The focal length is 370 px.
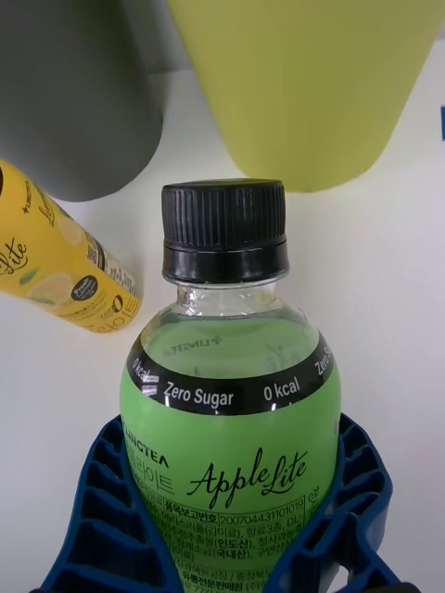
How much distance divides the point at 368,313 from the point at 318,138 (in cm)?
13.4

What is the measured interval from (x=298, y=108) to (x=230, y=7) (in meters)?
0.07

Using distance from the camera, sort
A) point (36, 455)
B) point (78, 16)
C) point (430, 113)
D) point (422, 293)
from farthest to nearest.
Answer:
point (430, 113), point (36, 455), point (422, 293), point (78, 16)

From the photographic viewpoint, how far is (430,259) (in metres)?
0.28

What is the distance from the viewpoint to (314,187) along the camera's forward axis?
1.035ft

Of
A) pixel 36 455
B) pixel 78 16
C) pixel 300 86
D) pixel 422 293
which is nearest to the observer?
pixel 300 86

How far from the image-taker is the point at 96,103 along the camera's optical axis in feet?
0.93

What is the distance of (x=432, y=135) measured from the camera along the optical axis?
316 millimetres

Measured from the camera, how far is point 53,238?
203 millimetres

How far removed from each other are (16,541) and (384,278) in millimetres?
349

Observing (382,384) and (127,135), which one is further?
(127,135)

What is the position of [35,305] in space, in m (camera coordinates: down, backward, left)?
(0.005, -0.234, 0.120)

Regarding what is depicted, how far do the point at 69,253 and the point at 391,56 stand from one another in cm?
21.6

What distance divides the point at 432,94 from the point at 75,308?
36.0 cm

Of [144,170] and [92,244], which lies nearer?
[92,244]

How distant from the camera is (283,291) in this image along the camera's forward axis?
299mm

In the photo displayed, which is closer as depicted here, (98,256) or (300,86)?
(300,86)

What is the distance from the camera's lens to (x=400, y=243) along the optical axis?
0.29 metres

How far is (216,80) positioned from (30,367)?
27.8 cm

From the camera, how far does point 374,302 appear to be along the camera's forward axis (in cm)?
28.0

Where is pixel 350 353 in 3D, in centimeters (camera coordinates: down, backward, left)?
(4.2, -27.1, -9.7)

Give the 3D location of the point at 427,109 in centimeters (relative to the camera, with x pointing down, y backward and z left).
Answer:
(-16.9, -32.4, -18.6)

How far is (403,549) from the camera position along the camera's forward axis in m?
0.23
